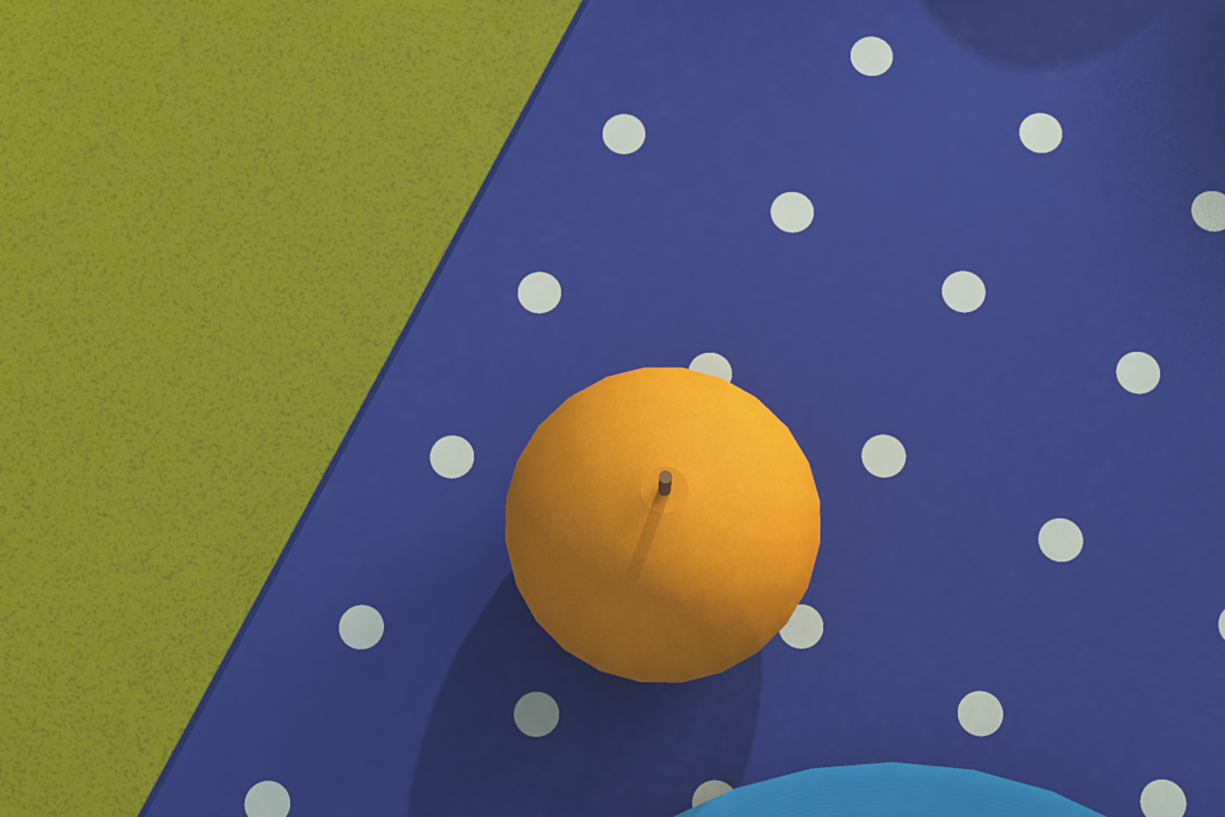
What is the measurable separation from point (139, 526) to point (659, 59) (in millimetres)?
912

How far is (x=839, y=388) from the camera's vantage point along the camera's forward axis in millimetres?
561

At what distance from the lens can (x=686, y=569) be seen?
0.493 meters

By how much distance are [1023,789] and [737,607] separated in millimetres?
73

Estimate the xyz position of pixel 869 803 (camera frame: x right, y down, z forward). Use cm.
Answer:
(5.2, 8.0, 52.1)

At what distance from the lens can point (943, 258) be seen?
56.9 centimetres

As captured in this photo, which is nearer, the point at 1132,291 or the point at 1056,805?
the point at 1056,805

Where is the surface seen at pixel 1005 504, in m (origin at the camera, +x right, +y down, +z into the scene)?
(0.084, 0.021, 0.553)

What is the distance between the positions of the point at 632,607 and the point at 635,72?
142 millimetres

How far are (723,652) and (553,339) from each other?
93 millimetres

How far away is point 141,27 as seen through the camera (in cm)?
152.0

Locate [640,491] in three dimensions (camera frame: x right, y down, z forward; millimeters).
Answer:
(5, 16, 494)

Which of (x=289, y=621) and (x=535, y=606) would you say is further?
(x=289, y=621)

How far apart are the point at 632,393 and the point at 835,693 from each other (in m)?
0.084

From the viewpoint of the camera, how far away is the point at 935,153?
1.887 ft

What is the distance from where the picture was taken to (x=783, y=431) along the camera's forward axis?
514 mm

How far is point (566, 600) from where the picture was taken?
50.1cm

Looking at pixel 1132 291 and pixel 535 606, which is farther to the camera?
pixel 1132 291

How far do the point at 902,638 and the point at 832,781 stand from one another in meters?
0.040

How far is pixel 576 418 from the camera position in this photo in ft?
1.665

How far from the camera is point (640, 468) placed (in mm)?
496
